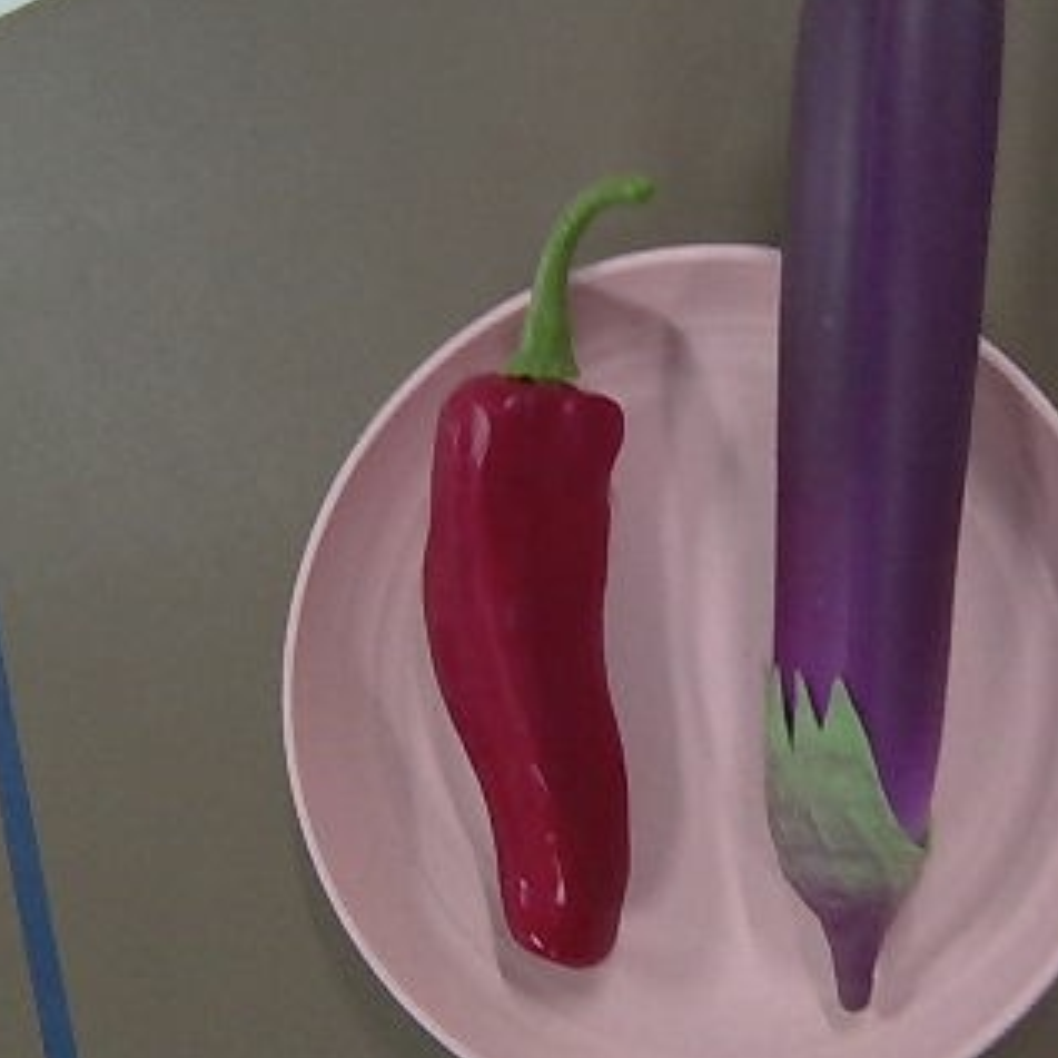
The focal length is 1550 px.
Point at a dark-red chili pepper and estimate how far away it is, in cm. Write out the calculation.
Position in the image: (525, 445)
Opposite edges: (520, 941), (540, 253)
Apparent span = √((540 − 520)² + (941 − 253)²) = 688 px
Physical span ≈ 15.3 cm
Distance from the camera = focal length × physical span / apparent span = 1550 × 15.3 / 688 = 34.5 cm
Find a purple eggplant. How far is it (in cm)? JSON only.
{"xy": [902, 1], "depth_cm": 27.4}
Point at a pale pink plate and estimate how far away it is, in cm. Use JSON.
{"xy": [702, 1036], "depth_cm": 35.1}
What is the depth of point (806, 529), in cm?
30.1
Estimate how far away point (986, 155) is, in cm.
28.4
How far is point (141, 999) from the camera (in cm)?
41.4
